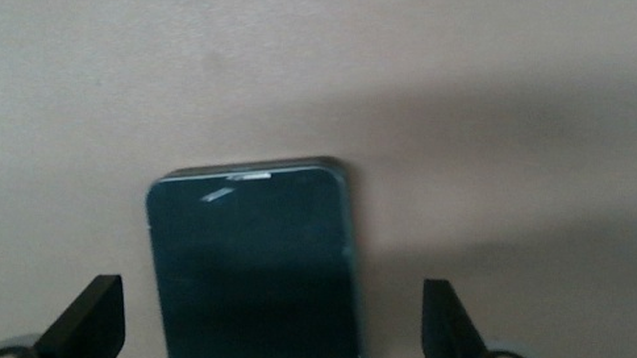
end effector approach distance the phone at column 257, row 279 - 1.8 centimetres
